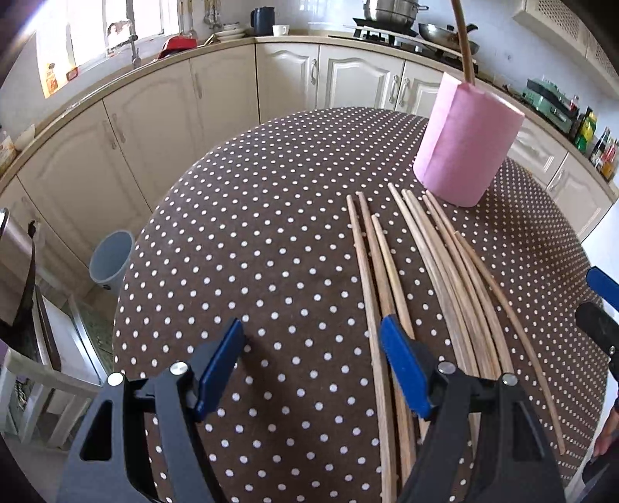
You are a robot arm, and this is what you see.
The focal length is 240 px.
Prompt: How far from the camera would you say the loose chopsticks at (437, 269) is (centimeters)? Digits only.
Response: 17.4

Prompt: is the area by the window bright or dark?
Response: bright, a bit washed out

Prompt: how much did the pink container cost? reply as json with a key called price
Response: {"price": "can't tell from the photo"}

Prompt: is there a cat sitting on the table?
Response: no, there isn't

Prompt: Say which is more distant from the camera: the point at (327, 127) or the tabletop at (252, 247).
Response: point at (327, 127)

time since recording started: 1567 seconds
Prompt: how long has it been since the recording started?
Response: it's been 1567 seconds since the recording started.

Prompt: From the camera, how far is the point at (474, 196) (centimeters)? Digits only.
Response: 21.1

